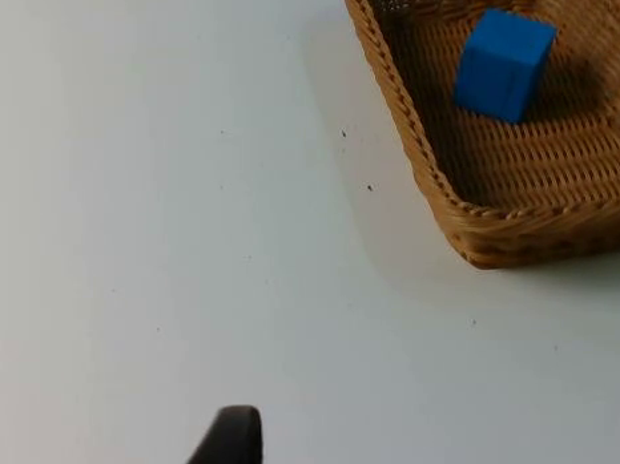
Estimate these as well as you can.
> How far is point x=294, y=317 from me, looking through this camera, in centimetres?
Looks like 47.6 centimetres.
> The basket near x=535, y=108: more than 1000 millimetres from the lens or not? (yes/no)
no
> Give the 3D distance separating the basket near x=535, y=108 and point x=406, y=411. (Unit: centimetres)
Around 26.1 centimetres.
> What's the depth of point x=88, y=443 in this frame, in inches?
That's 16.6 inches.
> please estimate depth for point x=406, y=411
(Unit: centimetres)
43.8 centimetres or so.
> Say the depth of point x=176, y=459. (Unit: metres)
The camera is 0.417 metres from point x=176, y=459.
